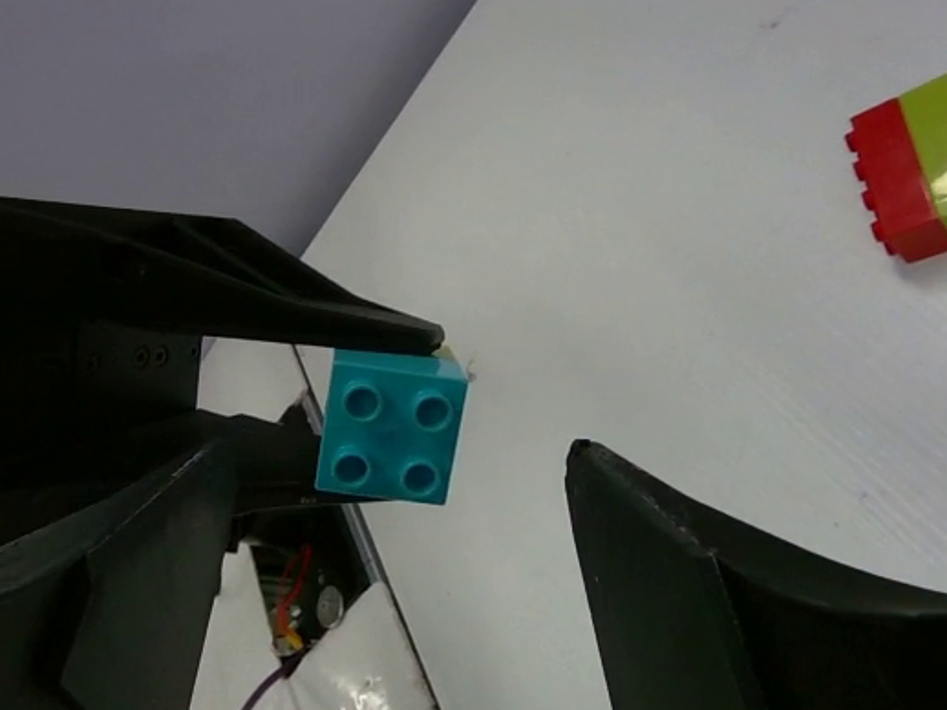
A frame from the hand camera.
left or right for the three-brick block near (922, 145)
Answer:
Right.
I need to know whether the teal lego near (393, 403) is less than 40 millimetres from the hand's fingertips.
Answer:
Yes.
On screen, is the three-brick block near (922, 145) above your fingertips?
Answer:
Yes.
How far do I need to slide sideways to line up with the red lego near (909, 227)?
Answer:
Right 20.7 centimetres.
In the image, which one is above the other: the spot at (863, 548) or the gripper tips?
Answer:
The gripper tips.
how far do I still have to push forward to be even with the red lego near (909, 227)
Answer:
Roughly 14.9 centimetres.
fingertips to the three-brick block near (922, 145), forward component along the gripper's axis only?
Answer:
Roughly 17.8 centimetres.
